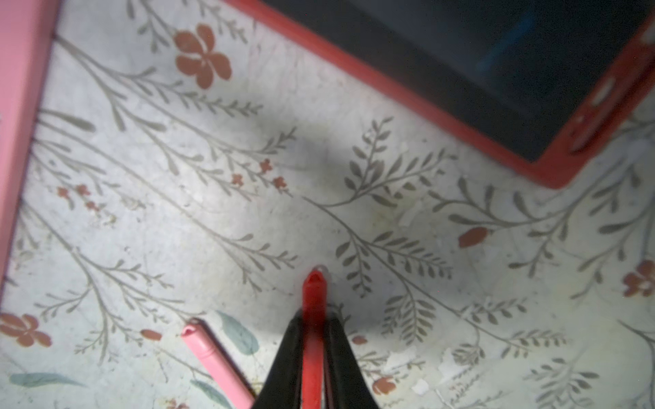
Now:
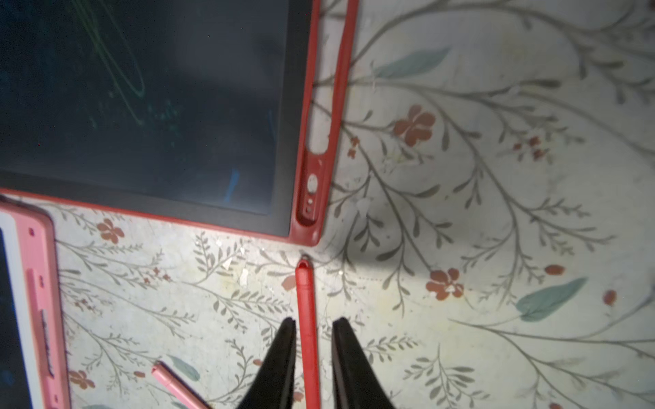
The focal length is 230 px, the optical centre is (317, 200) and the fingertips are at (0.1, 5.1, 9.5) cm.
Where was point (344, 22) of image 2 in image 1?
out of view
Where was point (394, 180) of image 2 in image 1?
out of view
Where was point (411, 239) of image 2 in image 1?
[653, 214]
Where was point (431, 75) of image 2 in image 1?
out of view
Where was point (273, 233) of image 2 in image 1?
[515, 151]
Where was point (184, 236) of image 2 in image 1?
[350, 115]
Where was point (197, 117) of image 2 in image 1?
out of view
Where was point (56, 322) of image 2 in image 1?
[5, 217]
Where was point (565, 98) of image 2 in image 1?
out of view
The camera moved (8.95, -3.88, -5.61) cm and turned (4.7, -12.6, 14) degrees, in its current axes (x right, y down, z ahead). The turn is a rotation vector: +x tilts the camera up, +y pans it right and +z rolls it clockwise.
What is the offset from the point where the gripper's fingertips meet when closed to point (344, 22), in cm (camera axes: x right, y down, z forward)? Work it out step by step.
In image 1: out of view, so can't triangulate
Depth by eye ~ 8.8 cm
Right of the camera ~ 1.0 cm
Down from the camera ~ -6.4 cm
Offset = (right, down, depth) - fingertips = (1.0, -6.4, 8.8) - (0.1, 5.1, 9.5) = (0.9, -11.5, -0.7) cm
Would the fingertips close on that exact spot? no
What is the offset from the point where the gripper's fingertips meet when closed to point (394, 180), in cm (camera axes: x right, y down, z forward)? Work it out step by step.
In image 1: out of view, so can't triangulate
Depth by eye ~ 10.4 cm
Right of the camera = (x - centre x) * depth / focal length = (394 - 317) * 10.4 / 230 = 3.5 cm
Down from the camera = (y - centre y) * depth / focal length = (180 - 200) * 10.4 / 230 = -0.9 cm
Offset = (right, down, depth) - fingertips = (3.5, -0.9, 10.4) - (0.1, 5.1, 9.5) = (3.4, -6.0, 0.9) cm
Would the fingertips close on that exact spot? no
